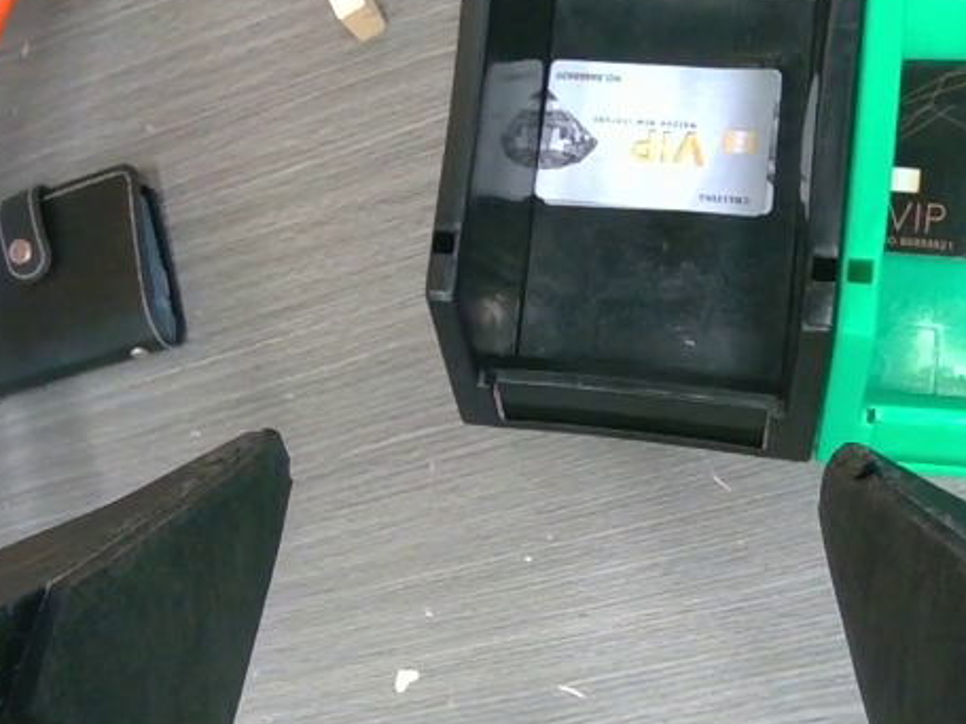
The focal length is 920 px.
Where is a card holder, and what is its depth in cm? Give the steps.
Pixel: (51, 267)
Opposite edges: (19, 194), (72, 372)
Apparent span = √((72 − 19)² + (372 − 194)²) = 186 px
Real span ≈ 7.7 cm
Distance from the camera = focal length × real span / apparent span = 920 × 7.7 / 186 = 38.1 cm
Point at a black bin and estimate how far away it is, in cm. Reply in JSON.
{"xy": [662, 13], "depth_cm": 34.4}
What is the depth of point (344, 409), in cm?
36.3
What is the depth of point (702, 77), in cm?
33.9
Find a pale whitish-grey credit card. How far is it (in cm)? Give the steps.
Pixel: (655, 130)
Opposite edges: (653, 208), (662, 66)
Apparent span = √((662 − 653)² + (208 − 66)²) = 142 px
Real span ≈ 5.4 cm
Distance from the camera = focal length × real span / apparent span = 920 × 5.4 / 142 = 35.0 cm
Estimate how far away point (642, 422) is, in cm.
30.5
